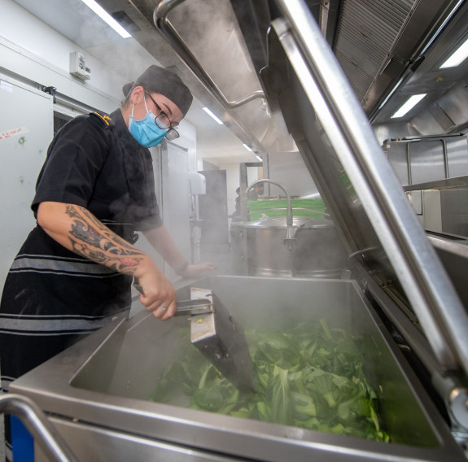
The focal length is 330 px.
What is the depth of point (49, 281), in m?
1.019
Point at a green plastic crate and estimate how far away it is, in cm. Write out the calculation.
Location: (282, 208)
Opposite edges: (248, 209), (324, 207)
Size in the image = √((324 − 248)² + (209 − 207)²) = 76 px
Real size ≈ 51.0 cm
Depth = focal length × real size ÷ size in the image = 330 × 51.0 ÷ 76 = 221.4 cm
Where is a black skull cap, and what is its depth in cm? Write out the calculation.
Location: (163, 86)
Opposite edges: (138, 77), (193, 98)
Size in the image = √((193 − 138)² + (98 − 77)²) = 59 px
Real size ≈ 21.4 cm
Depth = focal length × real size ÷ size in the image = 330 × 21.4 ÷ 59 = 119.7 cm
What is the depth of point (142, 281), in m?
0.813
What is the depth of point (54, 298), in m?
1.014
